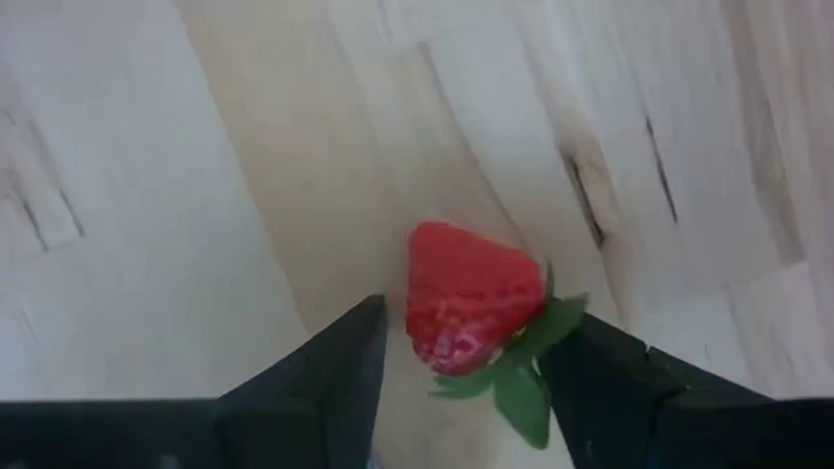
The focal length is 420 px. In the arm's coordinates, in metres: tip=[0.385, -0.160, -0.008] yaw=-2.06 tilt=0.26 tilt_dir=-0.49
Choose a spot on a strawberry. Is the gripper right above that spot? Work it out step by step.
Strawberry: pixel (471, 300)
Going straight down, the gripper lands at: (460, 308)
Error right in the picture ≈ 0.001 m
Error up in the picture ≈ 0.006 m
Picture right, in the arm's axes = (cos(yaw), sin(yaw)) = (cos(-2.06), sin(-2.06)) = (-0.470, -0.883)
Picture up, in the arm's axes = (-sin(yaw), cos(yaw)) = (0.883, -0.470)
Move = error right × picture right + error up × picture up = 0.001 × (-0.470, -0.883) + 0.006 × (0.883, -0.470) = (0.005, -0.004) m
New position = tip + move = (0.385, -0.160) + (0.005, -0.004) = (0.390, -0.164) m
Distance to move = √(0.005² + (-0.004)²) = 0.006 m
Lined up (within 0.02 m)? 0.006 < 0.02, so yes
